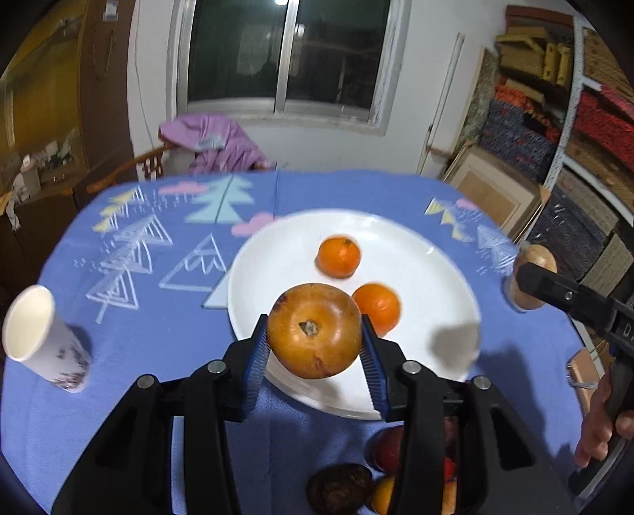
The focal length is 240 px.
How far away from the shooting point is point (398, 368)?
0.251ft

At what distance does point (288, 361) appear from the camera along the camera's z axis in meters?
0.095

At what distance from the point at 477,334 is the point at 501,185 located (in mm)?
1202

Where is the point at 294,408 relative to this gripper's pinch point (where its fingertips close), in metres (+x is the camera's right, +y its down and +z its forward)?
(-0.015, 0.080, 0.035)

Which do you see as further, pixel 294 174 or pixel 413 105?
pixel 413 105

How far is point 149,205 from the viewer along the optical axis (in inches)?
13.15

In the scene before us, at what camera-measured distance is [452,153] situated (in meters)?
1.258

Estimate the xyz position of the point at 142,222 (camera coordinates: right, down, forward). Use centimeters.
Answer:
(-26.2, -6.0, 30.3)

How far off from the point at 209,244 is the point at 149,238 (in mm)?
95

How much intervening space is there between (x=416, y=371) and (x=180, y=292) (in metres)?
0.237

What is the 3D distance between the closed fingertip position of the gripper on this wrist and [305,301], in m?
0.033

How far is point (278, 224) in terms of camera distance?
279mm

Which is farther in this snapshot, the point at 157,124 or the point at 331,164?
the point at 331,164

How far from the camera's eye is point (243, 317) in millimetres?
188

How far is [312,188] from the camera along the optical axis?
419 millimetres

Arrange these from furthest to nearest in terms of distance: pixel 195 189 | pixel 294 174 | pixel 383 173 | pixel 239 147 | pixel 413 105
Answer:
pixel 413 105, pixel 239 147, pixel 383 173, pixel 294 174, pixel 195 189

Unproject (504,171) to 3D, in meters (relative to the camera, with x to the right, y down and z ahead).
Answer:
(1.005, -0.472, 0.921)

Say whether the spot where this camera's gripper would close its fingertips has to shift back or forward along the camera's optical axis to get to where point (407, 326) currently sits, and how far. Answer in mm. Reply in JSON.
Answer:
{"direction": "forward", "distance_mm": 101}

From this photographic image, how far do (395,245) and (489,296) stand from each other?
0.561ft

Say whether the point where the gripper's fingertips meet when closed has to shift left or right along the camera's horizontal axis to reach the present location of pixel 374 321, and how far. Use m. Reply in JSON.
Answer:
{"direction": "right", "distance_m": 0.050}

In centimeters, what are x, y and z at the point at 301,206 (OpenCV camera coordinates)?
(-1.8, -8.5, 37.1)

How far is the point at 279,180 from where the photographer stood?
0.422 metres

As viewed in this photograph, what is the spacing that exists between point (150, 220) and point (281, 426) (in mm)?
331

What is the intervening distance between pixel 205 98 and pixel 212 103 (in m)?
0.059

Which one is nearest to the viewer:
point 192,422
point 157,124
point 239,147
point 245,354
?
point 192,422

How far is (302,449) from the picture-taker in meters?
0.141

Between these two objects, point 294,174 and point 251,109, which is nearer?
point 294,174
